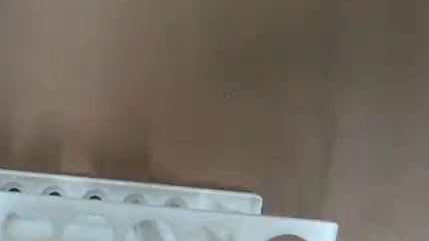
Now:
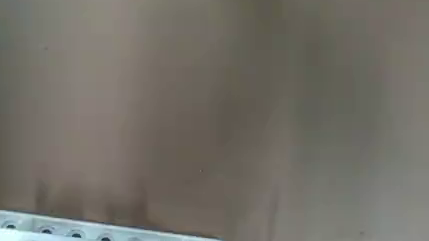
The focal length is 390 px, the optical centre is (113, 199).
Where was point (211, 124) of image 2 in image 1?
[236, 31]
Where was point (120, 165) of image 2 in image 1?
[109, 96]
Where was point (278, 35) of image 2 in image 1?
out of view
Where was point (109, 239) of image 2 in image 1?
[99, 197]
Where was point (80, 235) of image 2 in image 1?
[59, 193]
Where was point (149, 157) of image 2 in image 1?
[150, 83]
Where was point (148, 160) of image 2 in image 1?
[148, 87]
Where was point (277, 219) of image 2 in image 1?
[332, 163]
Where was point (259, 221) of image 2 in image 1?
[306, 167]
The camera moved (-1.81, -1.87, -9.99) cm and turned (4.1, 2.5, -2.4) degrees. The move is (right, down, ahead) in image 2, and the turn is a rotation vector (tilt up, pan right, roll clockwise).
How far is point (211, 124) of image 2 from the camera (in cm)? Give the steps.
Same point in image 1: (236, 31)
Lens distortion: small
Corrected for the turn = (236, 31) rotated by (-4.1, -2.5, 2.4) degrees = (221, 70)
Parallax in y = 70 - 124 = -54 px
Pixels from centre = 70 - 199 = -129 px
Depth = (focal length * move down - pixels from centre * move ahead) / parallax = (390 * (-1.87) - (-129) * (-9.99)) / (-54) = (-729.3 - 1288.71) / (-54) = -2018.01 / (-54) = 37.4 cm
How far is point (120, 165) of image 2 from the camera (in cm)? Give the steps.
Same point in image 1: (109, 96)
Lens distortion: small
Corrected for the turn = (109, 96) rotated by (-4.1, -2.5, 2.4) degrees = (96, 125)
Parallax in y = 125 - 165 = -40 px
Pixels from centre = 125 - 199 = -74 px
Depth = (focal length * move down - pixels from centre * move ahead) / parallax = (390 * (-1.87) - (-74) * (-9.99)) / (-40) = (-729.3 - 739.26) / (-40) = -1468.56 / (-40) = 36.7 cm
